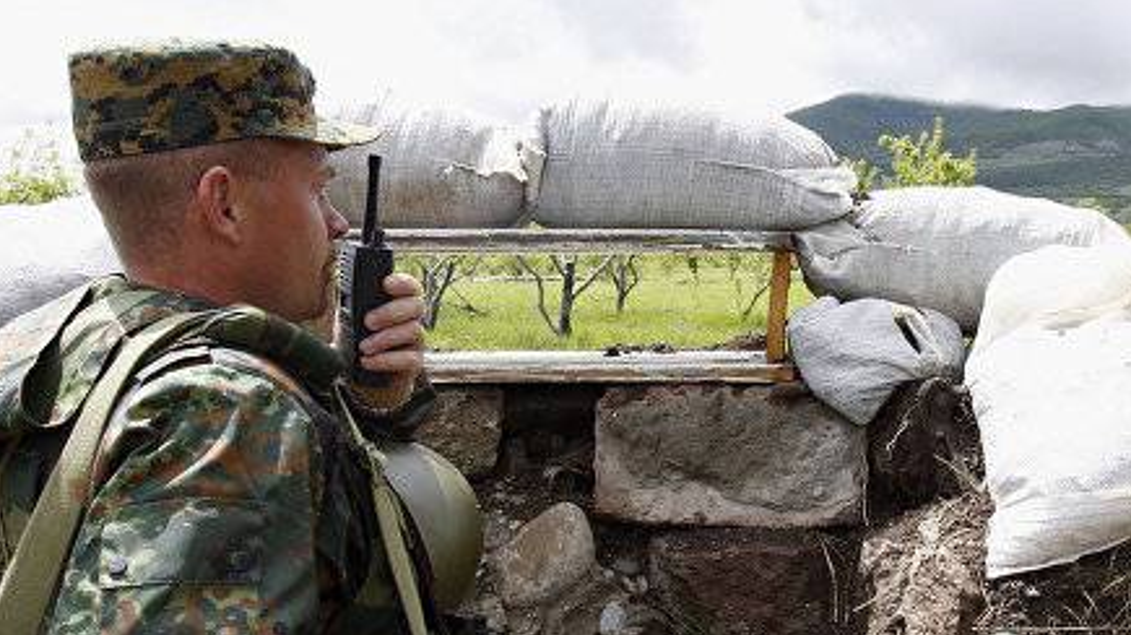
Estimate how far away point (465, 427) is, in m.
3.80
